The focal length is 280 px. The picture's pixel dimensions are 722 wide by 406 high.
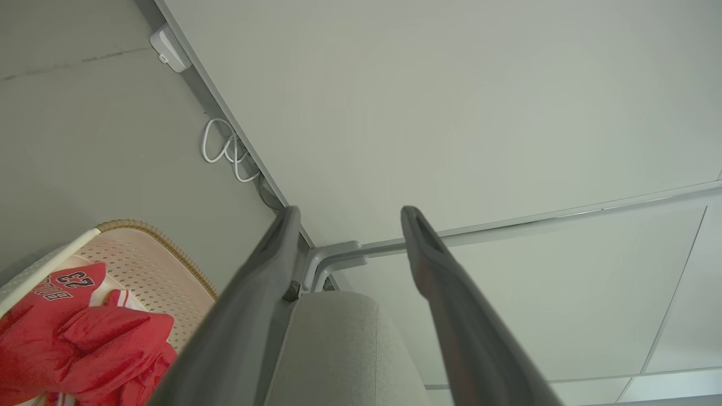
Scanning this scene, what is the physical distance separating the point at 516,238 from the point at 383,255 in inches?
16.71

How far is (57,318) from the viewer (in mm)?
288

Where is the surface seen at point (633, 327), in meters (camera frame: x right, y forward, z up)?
(1.068, 1.022, -0.518)

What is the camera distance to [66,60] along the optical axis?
1.400 ft

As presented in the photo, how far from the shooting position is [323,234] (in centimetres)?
92.9

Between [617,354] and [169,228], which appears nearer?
[169,228]

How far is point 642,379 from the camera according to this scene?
117.0 centimetres

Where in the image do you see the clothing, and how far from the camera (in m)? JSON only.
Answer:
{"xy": [74, 338], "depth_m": 0.281}

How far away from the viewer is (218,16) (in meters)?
0.565

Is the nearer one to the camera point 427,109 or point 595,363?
point 427,109

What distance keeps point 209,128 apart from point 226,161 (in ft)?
0.308

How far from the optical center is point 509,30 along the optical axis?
53.4cm

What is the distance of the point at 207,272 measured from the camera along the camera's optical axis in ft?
2.018

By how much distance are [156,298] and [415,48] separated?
0.671 m

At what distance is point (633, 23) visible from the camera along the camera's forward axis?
1.653 feet

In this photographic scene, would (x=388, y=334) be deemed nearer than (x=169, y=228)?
No

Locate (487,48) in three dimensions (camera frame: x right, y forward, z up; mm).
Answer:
(260, 557, 303)

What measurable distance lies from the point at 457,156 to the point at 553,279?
60.6 centimetres
